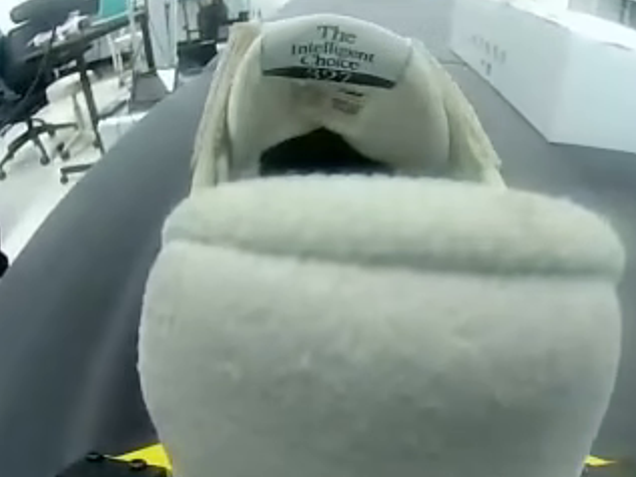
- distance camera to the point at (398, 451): 4.4 centimeters
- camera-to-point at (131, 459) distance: 7.5 centimeters
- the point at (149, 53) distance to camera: 194.5 centimeters
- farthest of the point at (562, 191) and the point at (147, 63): the point at (147, 63)
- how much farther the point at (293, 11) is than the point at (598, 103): 80.7 centimeters
